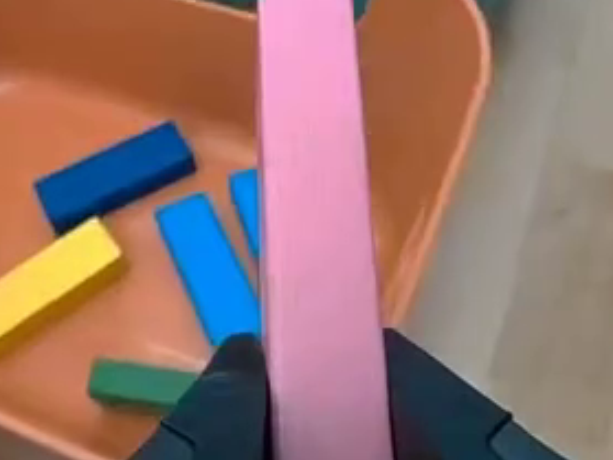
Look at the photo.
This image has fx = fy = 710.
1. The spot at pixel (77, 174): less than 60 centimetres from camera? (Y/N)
Y
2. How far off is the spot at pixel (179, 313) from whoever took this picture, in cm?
Somewhere near 30 centimetres.
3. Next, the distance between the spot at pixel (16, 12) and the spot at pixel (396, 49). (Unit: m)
Approximately 0.18 metres.
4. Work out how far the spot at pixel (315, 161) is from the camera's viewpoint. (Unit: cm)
It's 10 centimetres away.
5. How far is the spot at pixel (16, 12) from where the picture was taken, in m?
Estimated at 0.33 metres.
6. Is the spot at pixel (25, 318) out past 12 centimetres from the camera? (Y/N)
Y
